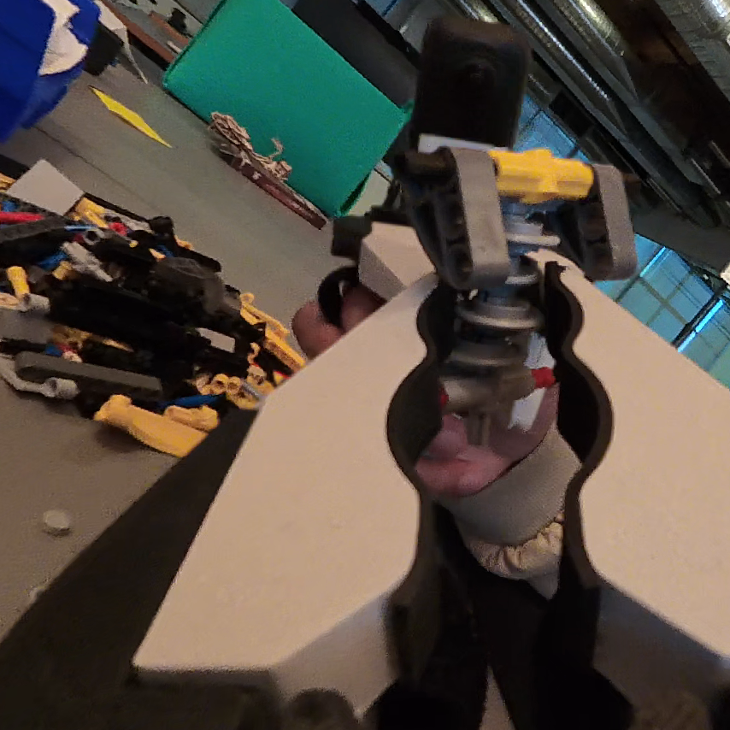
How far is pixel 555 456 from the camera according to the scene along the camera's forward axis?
13.51 inches

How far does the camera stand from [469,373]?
0.432 ft

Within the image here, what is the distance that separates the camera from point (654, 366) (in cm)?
9.6

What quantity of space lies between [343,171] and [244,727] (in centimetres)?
141.9

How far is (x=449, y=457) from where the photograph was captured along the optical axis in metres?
0.274

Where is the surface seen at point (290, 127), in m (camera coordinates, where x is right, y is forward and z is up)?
(-0.126, 1.372, 0.459)

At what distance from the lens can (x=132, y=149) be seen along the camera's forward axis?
75.5cm

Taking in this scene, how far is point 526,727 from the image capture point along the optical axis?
0.964 ft

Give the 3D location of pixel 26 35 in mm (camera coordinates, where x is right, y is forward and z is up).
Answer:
(-164, 388, 168)

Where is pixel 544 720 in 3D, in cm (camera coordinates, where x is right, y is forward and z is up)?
(8.0, 29.2, -15.3)

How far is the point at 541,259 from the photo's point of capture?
130 millimetres

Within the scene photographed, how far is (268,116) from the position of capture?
136.1 centimetres

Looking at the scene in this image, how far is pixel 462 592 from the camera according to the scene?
0.357 m
